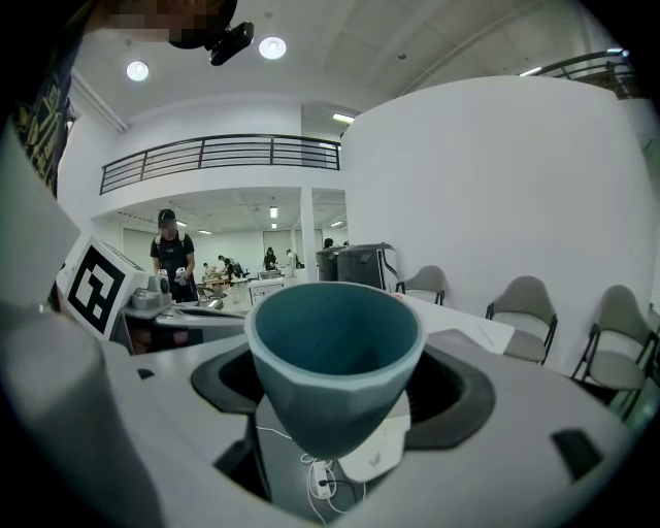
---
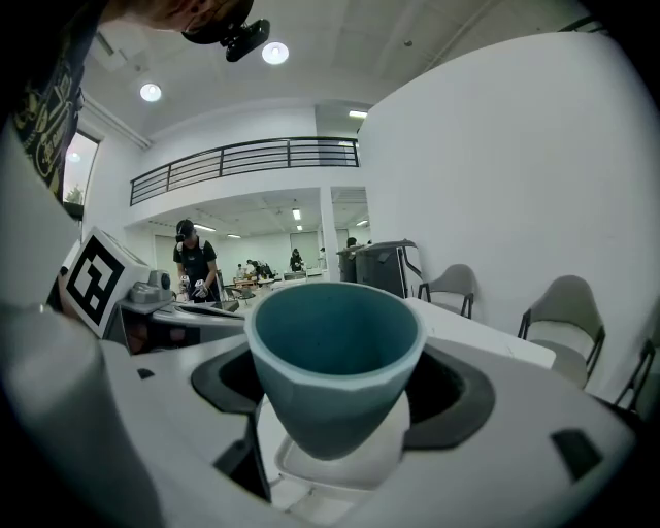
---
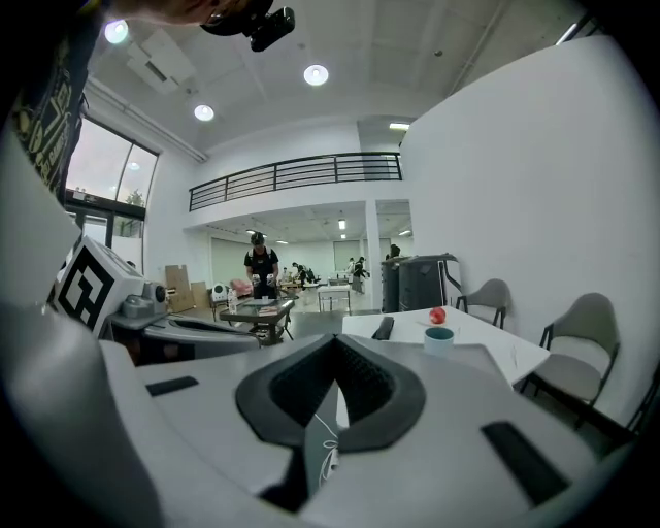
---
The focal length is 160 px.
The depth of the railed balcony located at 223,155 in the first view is 236 centimetres.
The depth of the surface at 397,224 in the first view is 194 centimetres.
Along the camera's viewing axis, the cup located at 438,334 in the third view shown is 36 centimetres out.
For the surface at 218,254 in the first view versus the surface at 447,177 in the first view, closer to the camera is the surface at 447,177 in the first view.
